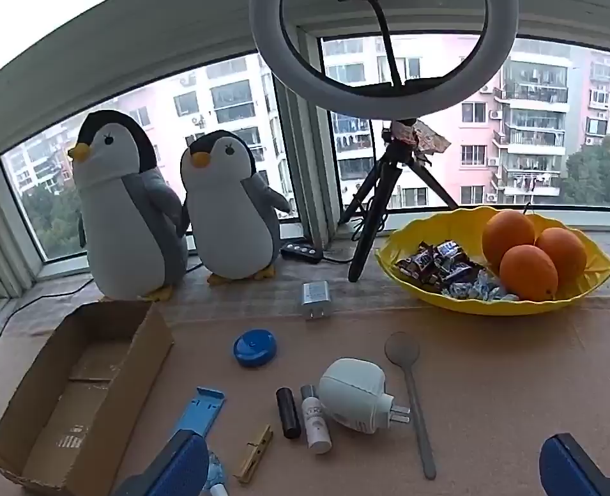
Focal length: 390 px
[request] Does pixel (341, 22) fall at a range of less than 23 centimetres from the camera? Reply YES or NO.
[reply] NO.
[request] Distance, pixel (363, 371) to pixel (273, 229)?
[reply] 28.5 centimetres.
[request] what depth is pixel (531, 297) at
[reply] 38.5 centimetres.
